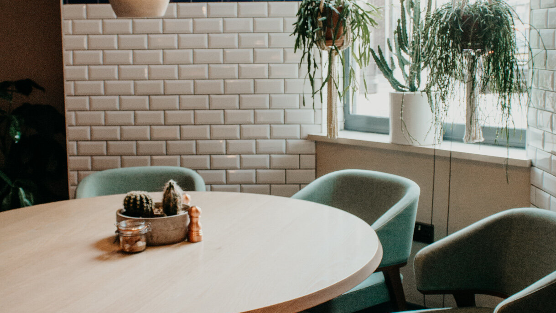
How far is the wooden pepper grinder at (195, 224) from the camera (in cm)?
198.1
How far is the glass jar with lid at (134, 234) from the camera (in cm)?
187.1
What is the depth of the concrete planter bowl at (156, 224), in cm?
194.2
